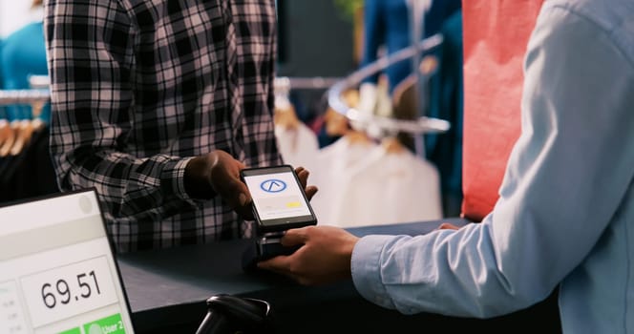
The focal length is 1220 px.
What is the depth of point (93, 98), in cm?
185.4
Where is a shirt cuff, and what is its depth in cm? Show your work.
Position in the image: (370, 269)
Edges: (367, 236), (374, 302)
Size in pixels = sqrt((374 - 367)^2 + (302 - 236)^2) = 66 px
Real size: about 9.0 cm
Distance from the camera = focal length * real size / size in pixels = 1220 * 9.0 / 66 = 166.4 cm
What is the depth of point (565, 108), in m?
1.472
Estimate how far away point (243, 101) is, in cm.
210.1
